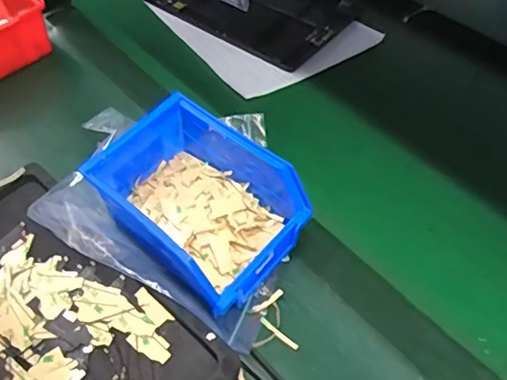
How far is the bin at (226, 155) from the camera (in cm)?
39.6
